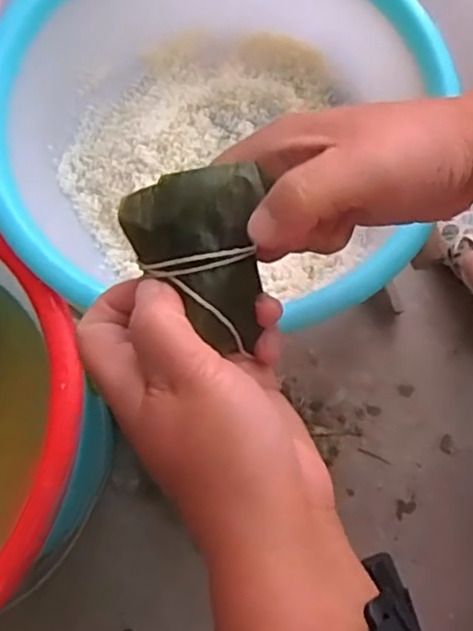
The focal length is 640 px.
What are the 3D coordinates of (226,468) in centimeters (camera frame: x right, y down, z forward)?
(-0.3, 5.4, 23.1)

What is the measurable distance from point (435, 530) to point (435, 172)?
0.596 meters

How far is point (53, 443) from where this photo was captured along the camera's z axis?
0.461 metres

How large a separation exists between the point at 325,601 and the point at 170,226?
6.01 inches

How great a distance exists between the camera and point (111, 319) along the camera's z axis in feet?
0.960

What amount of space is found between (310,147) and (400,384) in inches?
22.12

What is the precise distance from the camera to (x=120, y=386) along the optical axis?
264 millimetres

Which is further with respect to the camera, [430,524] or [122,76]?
[430,524]

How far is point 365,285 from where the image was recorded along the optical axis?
44.2 centimetres

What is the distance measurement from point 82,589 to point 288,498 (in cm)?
58.0

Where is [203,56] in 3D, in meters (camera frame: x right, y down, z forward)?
(-0.032, -0.251, 0.618)

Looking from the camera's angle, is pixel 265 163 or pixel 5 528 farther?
pixel 5 528

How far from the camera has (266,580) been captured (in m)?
0.224

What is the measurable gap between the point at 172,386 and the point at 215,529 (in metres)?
0.052

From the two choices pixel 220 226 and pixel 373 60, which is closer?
pixel 220 226

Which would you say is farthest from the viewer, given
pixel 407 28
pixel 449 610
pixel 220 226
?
pixel 449 610

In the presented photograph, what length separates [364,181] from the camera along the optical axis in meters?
0.244

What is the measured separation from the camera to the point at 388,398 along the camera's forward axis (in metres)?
0.778

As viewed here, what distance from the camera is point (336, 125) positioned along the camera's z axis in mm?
263

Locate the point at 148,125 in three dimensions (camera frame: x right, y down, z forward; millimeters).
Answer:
(-77, -170, 575)

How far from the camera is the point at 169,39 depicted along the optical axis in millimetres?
611

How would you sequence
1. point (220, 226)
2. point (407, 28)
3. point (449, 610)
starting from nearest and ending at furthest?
point (220, 226), point (407, 28), point (449, 610)

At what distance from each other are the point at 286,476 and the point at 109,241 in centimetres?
37.7
